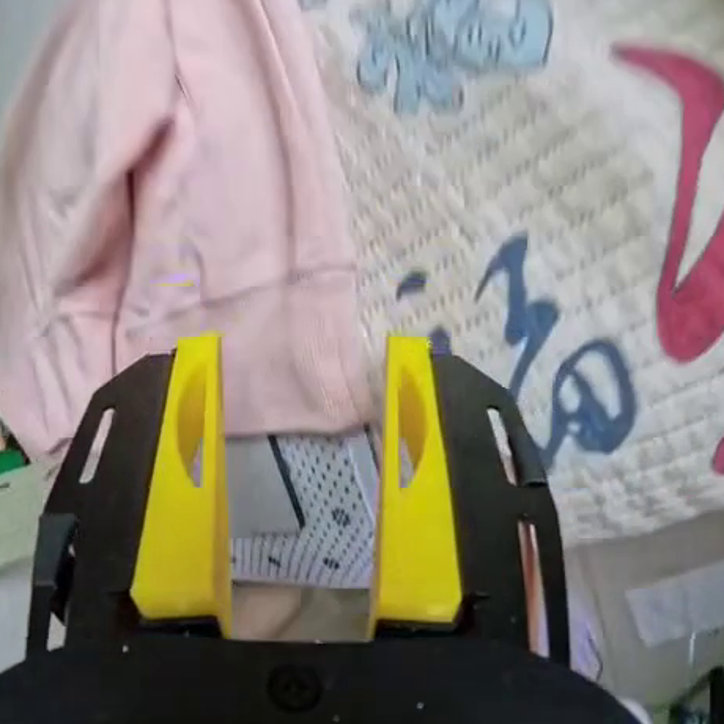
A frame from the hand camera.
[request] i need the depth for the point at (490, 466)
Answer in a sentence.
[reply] Measured from the camera, the point at (490, 466) is 8.5 centimeters away.
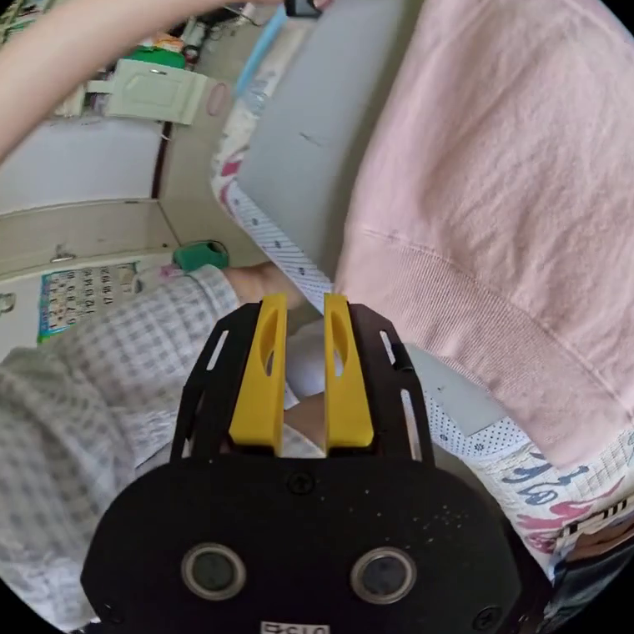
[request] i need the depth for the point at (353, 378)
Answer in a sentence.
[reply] Measured from the camera, the point at (353, 378) is 7.8 centimeters away.
